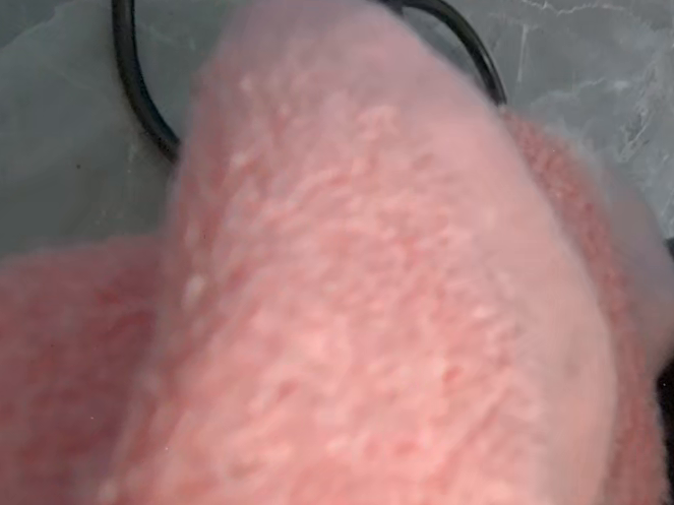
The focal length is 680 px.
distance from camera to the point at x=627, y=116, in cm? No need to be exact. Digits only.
32

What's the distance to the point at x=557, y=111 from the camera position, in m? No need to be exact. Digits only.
0.30

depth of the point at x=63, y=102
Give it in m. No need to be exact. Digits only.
0.22

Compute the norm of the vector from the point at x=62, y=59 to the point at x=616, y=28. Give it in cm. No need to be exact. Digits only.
25

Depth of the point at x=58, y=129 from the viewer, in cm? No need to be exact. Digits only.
22

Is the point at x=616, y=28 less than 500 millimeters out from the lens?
Yes

